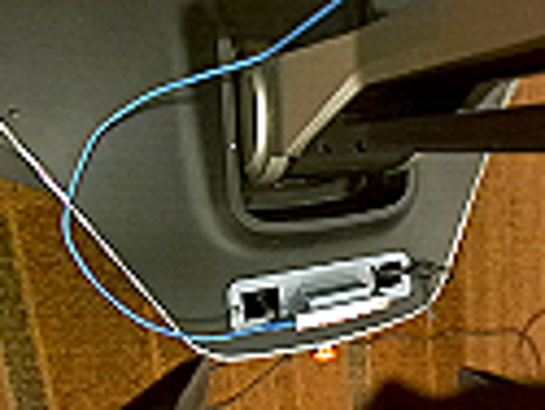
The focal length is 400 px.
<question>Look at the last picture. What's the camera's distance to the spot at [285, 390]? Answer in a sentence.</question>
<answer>Its depth is about 82.8cm.</answer>
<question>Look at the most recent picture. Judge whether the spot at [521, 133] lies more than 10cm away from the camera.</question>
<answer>Yes.</answer>
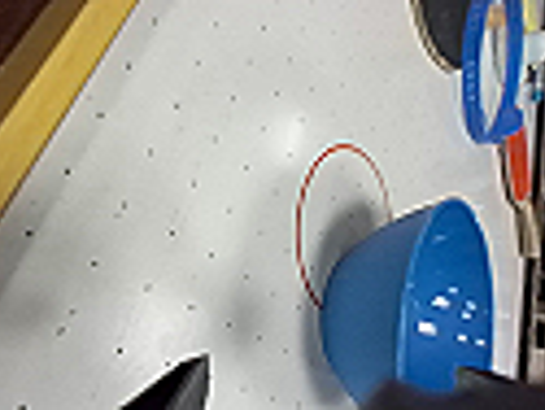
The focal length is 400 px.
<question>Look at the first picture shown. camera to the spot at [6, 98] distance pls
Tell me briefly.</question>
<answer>Estimated at 32.9cm.</answer>
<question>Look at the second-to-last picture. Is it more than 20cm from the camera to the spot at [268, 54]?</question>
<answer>Yes.</answer>
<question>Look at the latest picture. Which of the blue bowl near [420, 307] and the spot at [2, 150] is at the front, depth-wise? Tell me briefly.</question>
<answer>Should be the spot at [2, 150].</answer>
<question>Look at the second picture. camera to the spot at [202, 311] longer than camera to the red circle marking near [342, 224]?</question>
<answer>No.</answer>
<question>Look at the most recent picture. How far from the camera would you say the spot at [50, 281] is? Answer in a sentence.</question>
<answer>The spot at [50, 281] sits about 13.6cm away.</answer>
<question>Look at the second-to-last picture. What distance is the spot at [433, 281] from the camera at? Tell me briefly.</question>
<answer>Roughly 48.5cm from the viewpoint.</answer>
